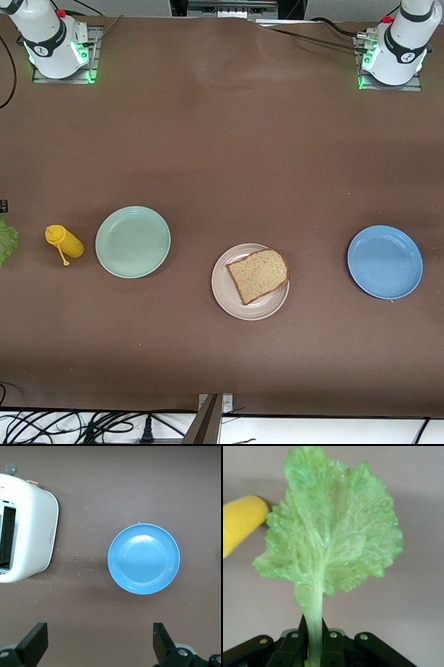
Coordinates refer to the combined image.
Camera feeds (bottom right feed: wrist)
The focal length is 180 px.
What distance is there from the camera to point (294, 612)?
397 millimetres

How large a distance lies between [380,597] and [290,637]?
0.298 metres

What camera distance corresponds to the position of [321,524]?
0.133m

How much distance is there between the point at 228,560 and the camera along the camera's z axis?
33.4 cm

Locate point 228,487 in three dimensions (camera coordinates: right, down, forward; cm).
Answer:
(-16.7, -11.0, 27.5)

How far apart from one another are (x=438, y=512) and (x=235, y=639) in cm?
52.4

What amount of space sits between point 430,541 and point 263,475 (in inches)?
11.96

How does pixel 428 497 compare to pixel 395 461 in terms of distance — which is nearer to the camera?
pixel 395 461

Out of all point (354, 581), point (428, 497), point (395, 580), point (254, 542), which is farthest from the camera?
point (395, 580)

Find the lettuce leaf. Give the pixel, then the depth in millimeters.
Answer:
(332, 533), 135 millimeters

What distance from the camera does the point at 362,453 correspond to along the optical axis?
260 millimetres

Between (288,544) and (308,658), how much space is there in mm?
85

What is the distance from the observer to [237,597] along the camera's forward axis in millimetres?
374

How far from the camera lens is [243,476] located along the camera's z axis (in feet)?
0.883

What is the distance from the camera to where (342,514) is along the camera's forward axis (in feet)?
0.442

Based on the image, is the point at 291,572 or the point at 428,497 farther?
the point at 428,497

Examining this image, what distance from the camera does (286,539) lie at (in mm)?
138

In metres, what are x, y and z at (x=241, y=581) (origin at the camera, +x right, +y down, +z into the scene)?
(-0.190, 0.052, 0.356)
